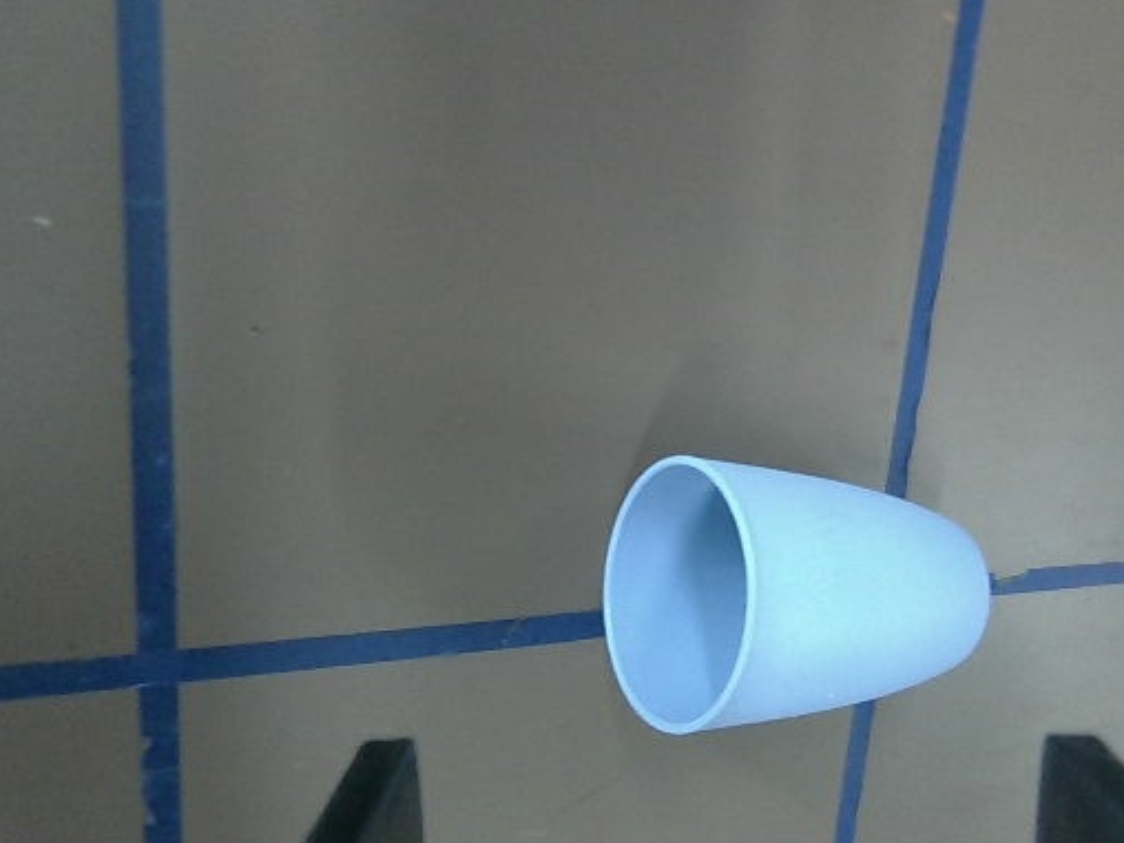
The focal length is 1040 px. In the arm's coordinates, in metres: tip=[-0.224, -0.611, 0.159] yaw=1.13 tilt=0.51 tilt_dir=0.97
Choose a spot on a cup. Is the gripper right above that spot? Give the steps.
Cup: pixel (771, 594)
Going straight down, the gripper lands at: (428, 509)
Offset right in the picture ≈ 0.066 m
Offset up in the picture ≈ -0.013 m
Picture right, in the arm's axes = (cos(yaw), sin(yaw)) = (cos(1.13), sin(1.13)) = (0.427, 0.904)
Picture up, in the arm's axes = (-sin(yaw), cos(yaw)) = (-0.904, 0.427)
Move = offset right × picture right + offset up × picture up = 0.066 × (0.427, 0.904) + (-0.013) × (-0.904, 0.427) = (0.040, 0.054) m
Target = tip + move = (-0.224, -0.611) + (0.040, 0.054) = (-0.184, -0.557) m
Length of the move = √(0.040² + 0.054²) = 0.067 m
Lined up (within 0.02 m)? 0.067 ≥ 0.02, so no
